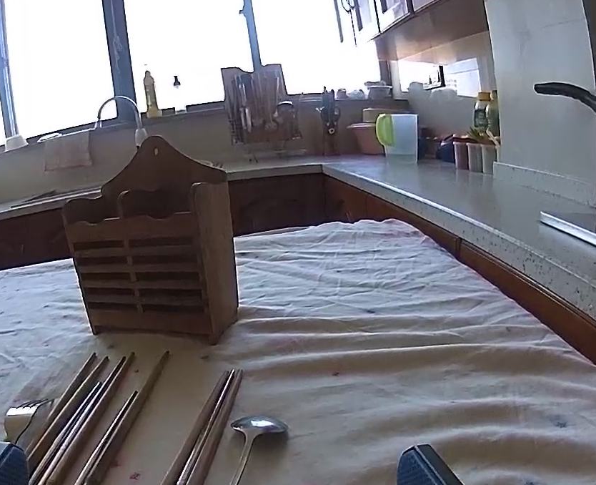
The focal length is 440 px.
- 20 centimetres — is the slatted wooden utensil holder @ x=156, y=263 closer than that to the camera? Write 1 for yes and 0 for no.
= 0
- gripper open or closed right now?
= Open
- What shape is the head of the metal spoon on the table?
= It's a rounded, oval bowl.
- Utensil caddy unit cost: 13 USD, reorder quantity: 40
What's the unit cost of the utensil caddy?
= 13 USD
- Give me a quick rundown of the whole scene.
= It's a kitchen with a cloth-covered table in front, holding a slatted wooden caddy, chopsticks, a spoon and a fork. A counter runs along the back and right side with a pitcher, bottles and hanging utensils on it. Bright light comes in through the windows behind.
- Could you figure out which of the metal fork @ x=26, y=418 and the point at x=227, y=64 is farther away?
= point at x=227, y=64
